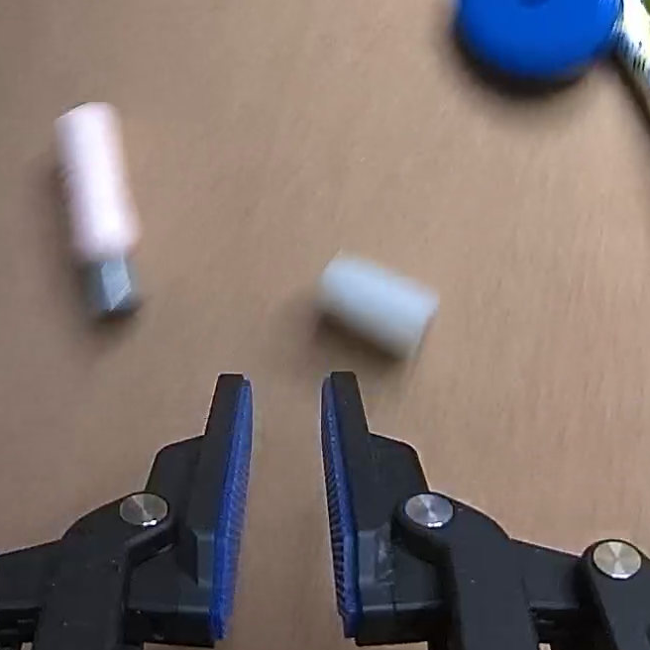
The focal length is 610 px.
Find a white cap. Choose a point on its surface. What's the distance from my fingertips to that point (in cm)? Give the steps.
Where the fingertips would meet: at (290, 404), depth ≈ 12.9 cm
White cap: at (376, 305), depth ≈ 15.5 cm
Forward = object depth - fingertip depth = 15.5 - 12.9 = 2.6 cm
Right of the fingertips ≈ 2.2 cm
Down from the fingertips ≈ -1.9 cm
Distance = sqrt(forward^2 + right^2 + down^2) = sqrt(2.6^2 + 2.2^2 + (-1.9)^2) = 3.9 cm
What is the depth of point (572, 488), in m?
0.137
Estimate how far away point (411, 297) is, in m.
0.154
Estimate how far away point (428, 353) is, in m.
0.160
